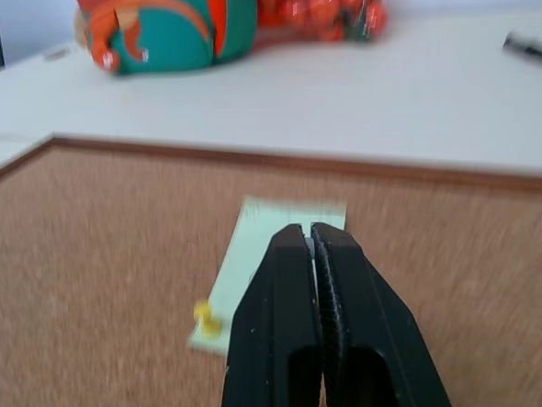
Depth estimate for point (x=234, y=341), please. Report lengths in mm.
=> 63 mm from the camera.
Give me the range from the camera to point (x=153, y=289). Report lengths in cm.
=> That's 16.2 cm.
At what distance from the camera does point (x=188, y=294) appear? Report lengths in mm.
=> The camera is 157 mm from point (x=188, y=294).
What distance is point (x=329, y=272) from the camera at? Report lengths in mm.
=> The camera is 74 mm from point (x=329, y=272).
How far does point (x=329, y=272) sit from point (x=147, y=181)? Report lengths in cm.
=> roughly 19.3 cm
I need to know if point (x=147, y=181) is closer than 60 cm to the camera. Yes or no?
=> Yes.
